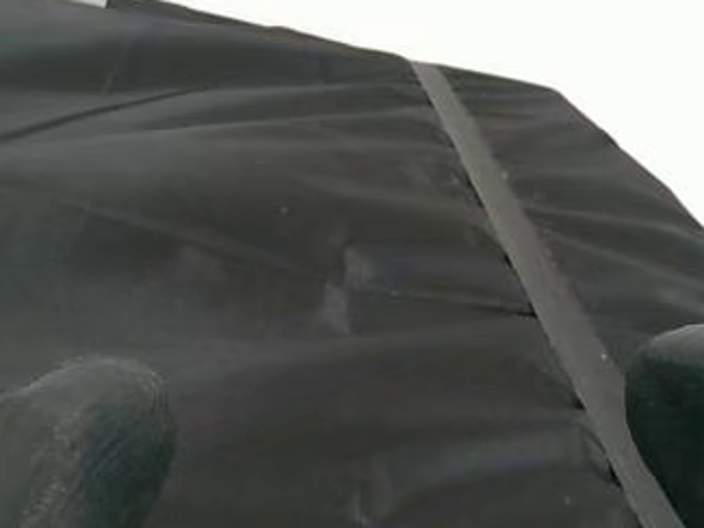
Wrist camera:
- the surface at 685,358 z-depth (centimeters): 9.1
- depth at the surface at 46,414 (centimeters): 7.5
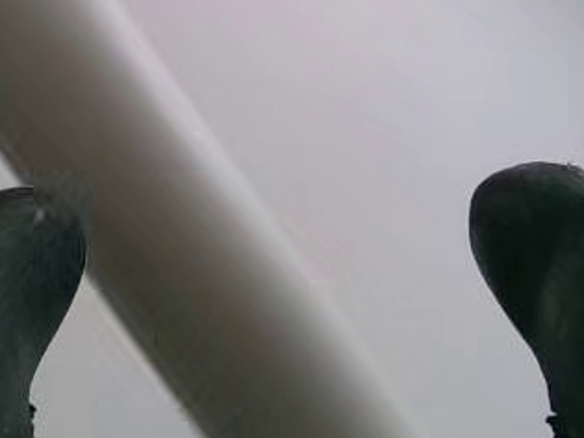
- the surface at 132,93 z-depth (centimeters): 9.4
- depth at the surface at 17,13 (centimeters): 8.7
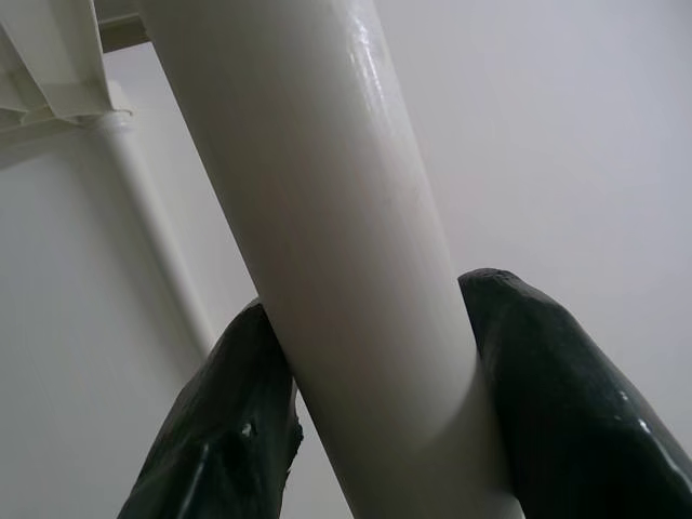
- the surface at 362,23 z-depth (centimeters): 6.1
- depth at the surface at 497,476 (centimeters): 7.0
